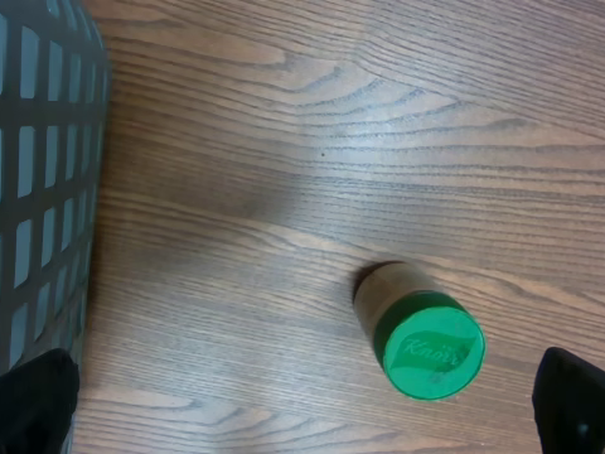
Query: How far into the scene is point (x=305, y=238), counting from the camera?
A) 19.3 cm
B) 51.7 cm
C) 11.8 cm
D) 31.6 cm
Result: D
Query: Between point (x=6, y=157) and point (x=444, y=183), which is nearer the lens?
A) point (x=6, y=157)
B) point (x=444, y=183)
Result: A
Query: What distance separates point (x=49, y=111) from the camera?
A) 16.7 cm
B) 7.7 cm
C) 3.5 cm
D) 1.6 cm
Result: A
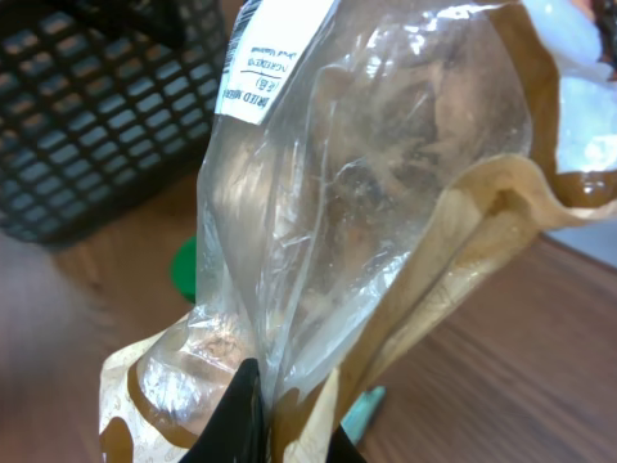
Query: How far into the scene is point (x=608, y=256), counting from the camera?
A) 10.5 cm
B) 19.2 cm
C) 35.0 cm
Result: C
Query: Between point (x=558, y=347) and point (x=160, y=41), which is nearer the lens?
A) point (x=558, y=347)
B) point (x=160, y=41)
Result: A
Query: What distance separates point (x=16, y=412) from the camera?
A) 93.3 cm
B) 60.5 cm
C) 39.2 cm
Result: C
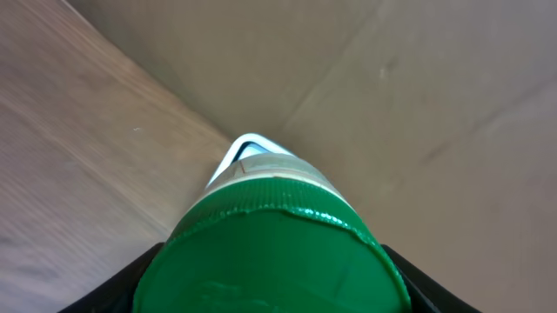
Query: How far into the scene is point (x=452, y=274), counting from the camera?
A) 37.4 cm
B) 20.8 cm
Result: A
Query: Between point (x=263, y=270) and point (x=380, y=103), which is nearer the lens?
A) point (x=263, y=270)
B) point (x=380, y=103)
Result: A
Query: What distance separates point (x=502, y=209) from the camera?
A) 51.9 cm
B) 28.8 cm
C) 15.9 cm
D) 8.8 cm
Result: B
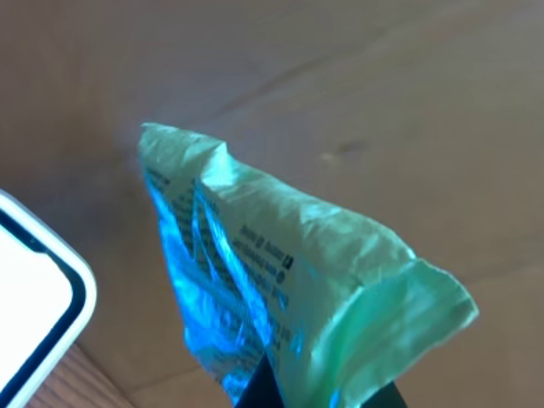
Query: How far into the scene is point (x=278, y=46), counting from the camera?
A) 14.5 cm
B) 10.2 cm
C) 20.6 cm
Result: C
Query: Between point (x=474, y=159) and point (x=244, y=381), which is nearer the lens?
A) point (x=244, y=381)
B) point (x=474, y=159)
Result: A
Query: What distance separates point (x=289, y=42) from the camera?
A) 41.4 cm
B) 20.4 cm
Result: B
